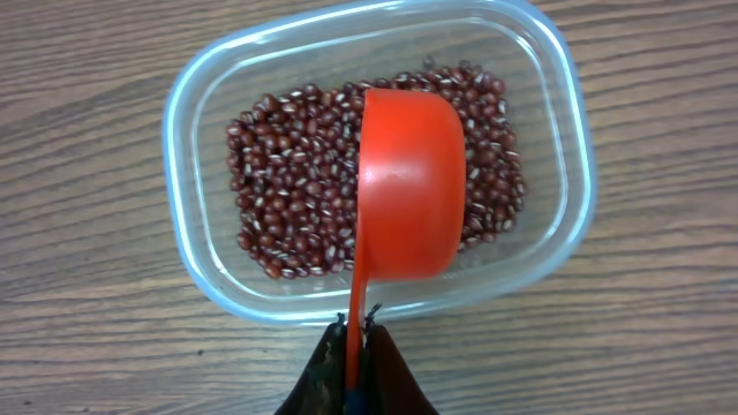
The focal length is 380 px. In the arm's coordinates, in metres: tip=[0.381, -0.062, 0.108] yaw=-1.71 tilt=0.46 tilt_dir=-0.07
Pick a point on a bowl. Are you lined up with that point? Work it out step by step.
Bowl: at (329, 46)
Going straight down, the gripper lands at: (373, 274)
Error right in the picture ≈ -0.027 m
Error up in the picture ≈ 0.130 m
Picture right, in the arm's axes = (cos(yaw), sin(yaw)) = (cos(-1.71), sin(-1.71)) = (-0.139, -0.990)
Picture up, in the arm's axes = (-sin(yaw), cos(yaw)) = (0.990, -0.139)
Move = error right × picture right + error up × picture up = -0.027 × (-0.139, -0.990) + 0.130 × (0.990, -0.139) = (0.132, 0.009) m
Goal = tip + move = (0.381, -0.062) + (0.132, 0.009) = (0.513, -0.053) m
Distance to move = √(0.132² + 0.009²) = 0.132 m
Lined up (within 0.02 m)? 0.132 ≥ 0.02, so no
